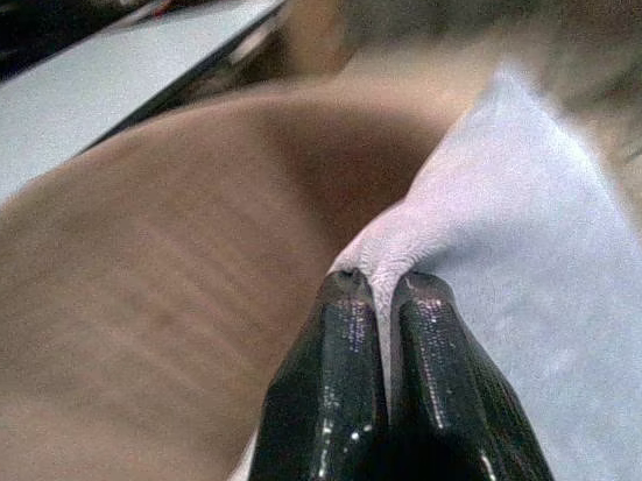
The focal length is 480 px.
Question: Camera-wise, point (200, 158) or point (505, 388), which is closer?
Answer: point (505, 388)

Question: Out of point (85, 317) and point (157, 175), which one is the farther away?
Answer: point (157, 175)

Question: Which of the two, point (85, 340) or point (220, 375), is further from the camera?
Answer: point (220, 375)

Question: Let me know the depth of point (176, 419). No need to be exact.
Answer: 440 mm

